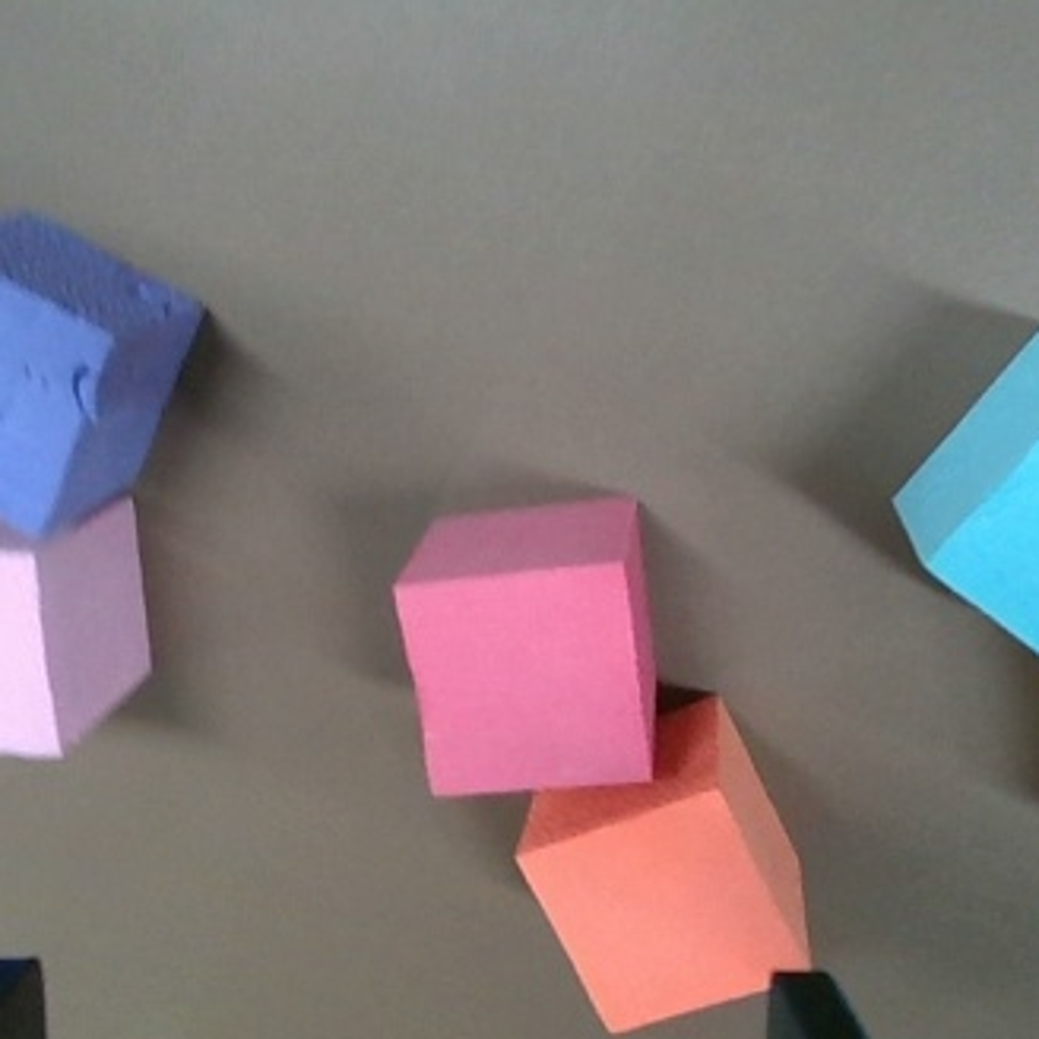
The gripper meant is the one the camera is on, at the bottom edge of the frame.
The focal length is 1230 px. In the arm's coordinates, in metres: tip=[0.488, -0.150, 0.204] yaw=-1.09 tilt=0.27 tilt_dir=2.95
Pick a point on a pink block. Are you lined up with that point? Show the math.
Pink block: at (521, 603)
Where the gripper would land: (545, 638)
Gap right in the image ≈ -0.006 m
Gap up in the image ≈ 0.009 m
Image right, in the arm's axes = (cos(yaw), sin(yaw)) = (cos(-1.09), sin(-1.09)) = (0.462, -0.887)
Image up, in the arm's axes = (-sin(yaw), cos(yaw)) = (0.887, 0.462)
Move = gap right × image right + gap up × image up = -0.006 × (0.462, -0.887) + 0.009 × (0.887, 0.462) = (0.005, 0.009) m
New position = tip + move = (0.488, -0.150) + (0.005, 0.009) = (0.493, -0.141) m
Length of the move = √(0.005² + 0.009²) = 0.010 m
Lined up (within 0.02 m)? 0.010 < 0.02, so yes
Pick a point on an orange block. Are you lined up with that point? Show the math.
Orange block: at (669, 888)
Where the gripper would land: (545, 638)
Gap right in the image ≈ 0.032 m
Gap up in the image ≈ -0.071 m
Image right, in the arm's axes = (cos(yaw), sin(yaw)) = (cos(-1.09), sin(-1.09)) = (0.462, -0.887)
Image up, in the arm's axes = (-sin(yaw), cos(yaw)) = (0.887, 0.462)
Move = gap right × image right + gap up × image up = 0.032 × (0.462, -0.887) + (-0.071) × (0.887, 0.462) = (-0.048, -0.061) m
New position = tip + move = (0.488, -0.150) + (-0.048, -0.061) = (0.440, -0.211) m
Length of the move = √((-0.048)² + (-0.061)²) = 0.078 m
Lined up (within 0.02 m)? 0.078 ≥ 0.02, so no
